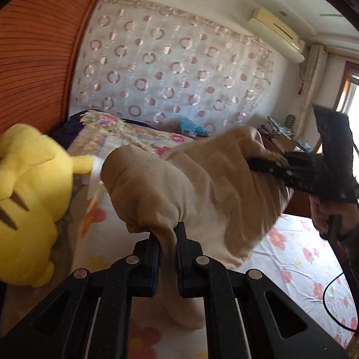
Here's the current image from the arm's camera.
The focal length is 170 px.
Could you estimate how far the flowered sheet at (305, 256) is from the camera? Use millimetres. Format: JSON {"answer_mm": 280}
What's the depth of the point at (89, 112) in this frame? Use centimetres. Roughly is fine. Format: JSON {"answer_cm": 100}
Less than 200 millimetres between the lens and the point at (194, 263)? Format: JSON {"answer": true}
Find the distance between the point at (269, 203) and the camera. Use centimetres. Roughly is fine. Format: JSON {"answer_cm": 22}
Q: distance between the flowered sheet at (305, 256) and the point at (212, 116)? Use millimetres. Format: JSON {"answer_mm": 1840}
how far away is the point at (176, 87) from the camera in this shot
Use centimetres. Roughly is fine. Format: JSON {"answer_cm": 166}
